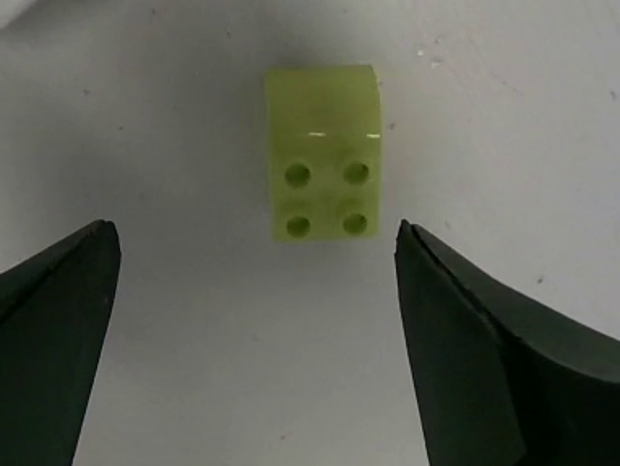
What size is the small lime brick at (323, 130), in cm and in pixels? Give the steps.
True span ~ 4.9 cm
Opposite edges: (321, 67), (329, 237)
Apparent span = sqrt((329 - 321)**2 + (237 - 67)**2) = 170 px
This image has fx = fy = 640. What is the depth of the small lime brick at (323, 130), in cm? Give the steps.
Distance from the camera = focal length * true span / apparent span = 640 * 4.9 / 170 = 18.4 cm
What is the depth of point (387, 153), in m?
0.20
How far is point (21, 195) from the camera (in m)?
0.20
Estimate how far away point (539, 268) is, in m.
0.22
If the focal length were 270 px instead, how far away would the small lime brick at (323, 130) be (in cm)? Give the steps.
Distance from the camera = focal length * true span / apparent span = 270 * 4.9 / 170 = 7.8 cm
